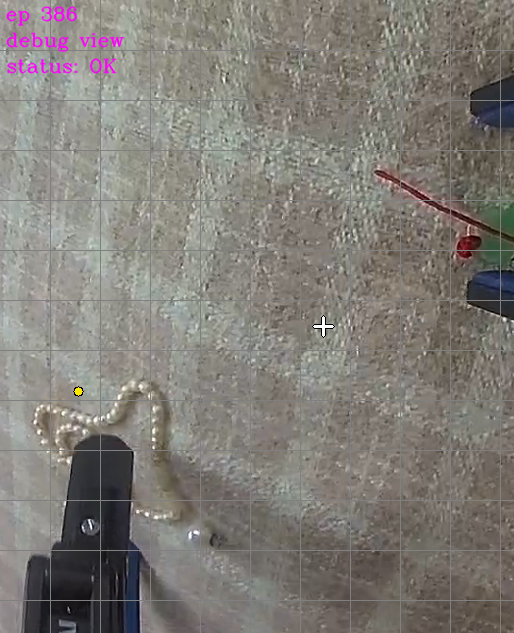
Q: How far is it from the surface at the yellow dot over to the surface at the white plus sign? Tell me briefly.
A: Roughly 0.101 metres in a straight line.
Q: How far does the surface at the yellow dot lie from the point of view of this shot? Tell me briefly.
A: Around 0.200 metres.
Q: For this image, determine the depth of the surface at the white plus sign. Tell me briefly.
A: The depth is 0.143 metres.
